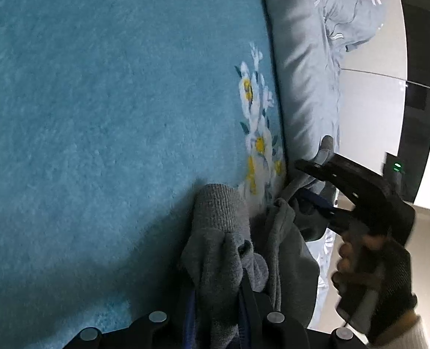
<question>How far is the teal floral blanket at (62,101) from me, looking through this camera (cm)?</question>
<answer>7.0 centimeters</answer>
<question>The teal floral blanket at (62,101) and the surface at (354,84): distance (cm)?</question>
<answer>133.8 centimeters</answer>
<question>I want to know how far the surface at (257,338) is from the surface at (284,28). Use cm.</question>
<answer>30.0 centimeters</answer>
